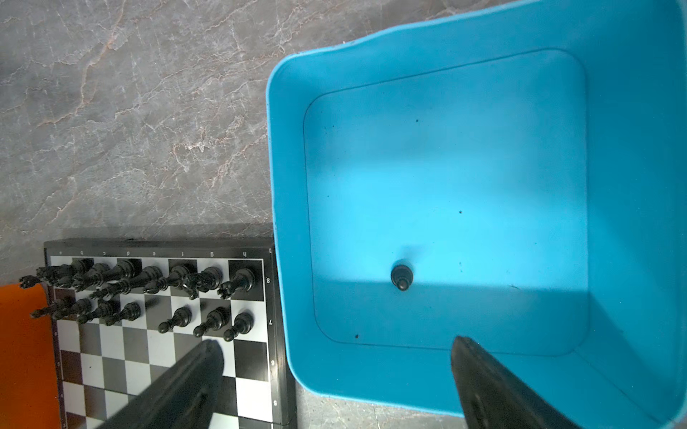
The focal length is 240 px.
Horizontal direction for moving the lone black pawn seen at x=402, y=276 to the blue tray seen at x=290, y=186? (left/right)

Left

The gripper should steer clear of the blue tray seen at x=290, y=186. Does that mean moving down or up in the image?

Down

can you tell me if the lone black pawn seen at x=402, y=276 is down or up from the blue tray seen at x=290, y=186 in the picture?

Down

